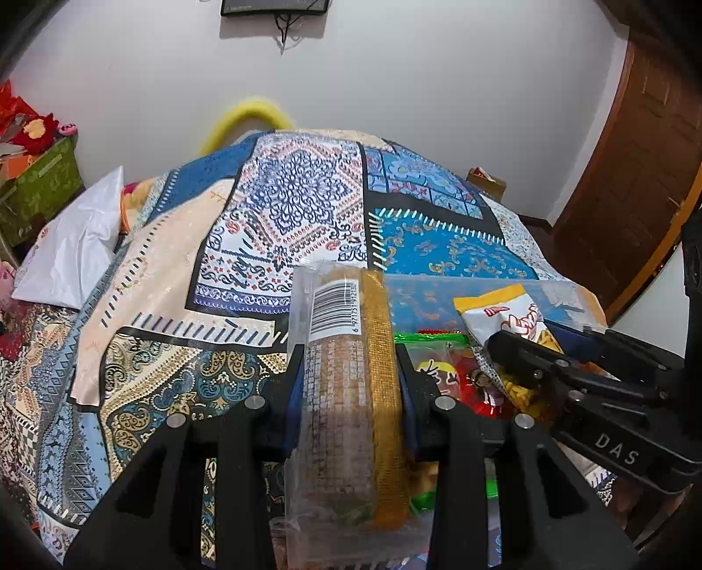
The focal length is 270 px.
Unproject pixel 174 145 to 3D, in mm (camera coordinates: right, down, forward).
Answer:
(-793, -619, 901)

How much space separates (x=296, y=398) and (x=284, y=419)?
0.041ft

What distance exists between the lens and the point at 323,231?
0.951 feet

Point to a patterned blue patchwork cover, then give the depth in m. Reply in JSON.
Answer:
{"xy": [285, 197], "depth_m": 0.291}

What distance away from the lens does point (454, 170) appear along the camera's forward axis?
1314mm

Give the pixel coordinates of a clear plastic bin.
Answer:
[566, 298]

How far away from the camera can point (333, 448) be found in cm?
7.2

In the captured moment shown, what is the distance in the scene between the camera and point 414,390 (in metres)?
0.086

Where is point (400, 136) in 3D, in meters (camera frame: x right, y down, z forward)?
(0.232, -0.693, 1.128)

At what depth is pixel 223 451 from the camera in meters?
0.055

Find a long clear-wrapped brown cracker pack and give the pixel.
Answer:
(347, 386)

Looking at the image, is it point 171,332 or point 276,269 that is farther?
point 276,269

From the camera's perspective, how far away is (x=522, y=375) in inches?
4.07

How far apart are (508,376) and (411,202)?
0.873 ft

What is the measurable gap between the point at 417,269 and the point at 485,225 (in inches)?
7.24

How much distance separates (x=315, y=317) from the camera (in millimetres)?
113

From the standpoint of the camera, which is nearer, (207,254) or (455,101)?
(207,254)

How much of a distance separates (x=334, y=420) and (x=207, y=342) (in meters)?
0.167

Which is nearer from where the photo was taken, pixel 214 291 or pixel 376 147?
pixel 214 291

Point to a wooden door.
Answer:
[636, 154]

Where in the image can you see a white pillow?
[75, 250]

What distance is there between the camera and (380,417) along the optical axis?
80mm
